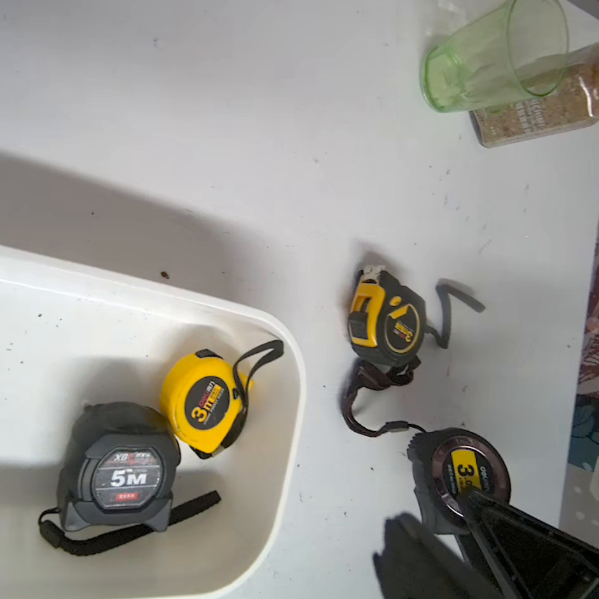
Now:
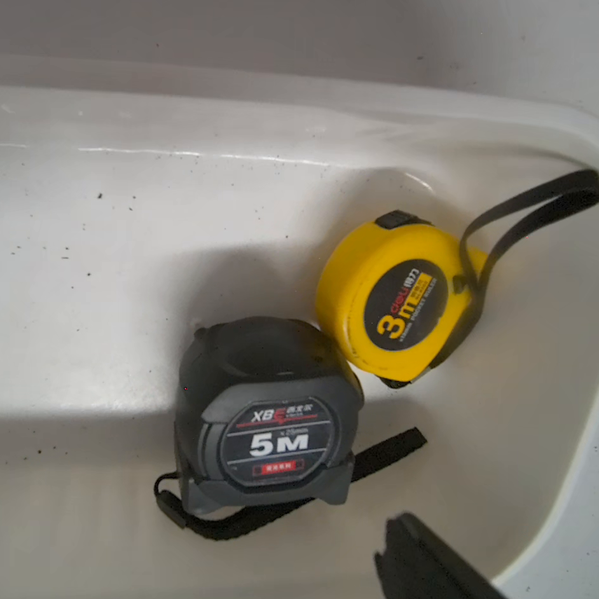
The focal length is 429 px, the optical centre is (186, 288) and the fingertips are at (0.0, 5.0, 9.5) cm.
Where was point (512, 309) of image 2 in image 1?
[261, 411]
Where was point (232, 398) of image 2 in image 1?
[104, 443]
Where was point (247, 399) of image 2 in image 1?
[113, 444]
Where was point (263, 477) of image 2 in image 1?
[116, 502]
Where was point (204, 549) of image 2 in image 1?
[70, 561]
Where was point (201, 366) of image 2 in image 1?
[87, 426]
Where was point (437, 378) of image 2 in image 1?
[227, 455]
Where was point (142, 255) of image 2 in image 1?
[58, 355]
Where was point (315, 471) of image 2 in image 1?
[148, 501]
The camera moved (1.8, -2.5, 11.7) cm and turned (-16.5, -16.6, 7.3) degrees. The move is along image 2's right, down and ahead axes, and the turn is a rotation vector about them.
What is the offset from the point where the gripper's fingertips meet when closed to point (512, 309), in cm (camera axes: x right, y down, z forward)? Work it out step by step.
In image 1: (261, 411)
Lens distortion: small
With the camera's turn undone = (261, 411) rotated by (16.5, 16.6, -7.3) degrees = (403, 270)
Shift in x = 403 − 512 = -109 px
Pixels from centre = 403 − 186 = 217 px
Depth = (focal length × move right − pixels from centre × move ahead) / shift = (429 × 1.8 − 217 × 11.7) / (-109) = (772.2 − 2538.9) / (-109) = -1766.7 / (-109) = 16.2 cm
Right of the camera = (x − centre x) × depth / focal length = (512 − 186) × 16.2 / 429 = 12.3 cm
Down from the camera = (y − centre y) × depth / focal length = (309 − 288) × 16.2 / 429 = 0.8 cm
Offset = (right, down, depth) − fingertips = (12.3, 0.8, 16.2) − (0.0, 5.0, 9.5) = (12.3, -4.2, 6.7) cm
Between the fingers? no
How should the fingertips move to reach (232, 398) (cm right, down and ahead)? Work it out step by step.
In image 1: (104, 443)
Lens distortion: small, but non-square pixels can throw off triangulation
Depth ≈ 14.3 cm
Right of the camera ≈ 1.5 cm
Down from the camera ≈ 3.4 cm
Offset = (right, down, depth) − fingertips = (1.5, 3.4, 14.3) − (0.0, 5.0, 9.5) = (1.5, -1.6, 4.8) cm
Between the fingers? no
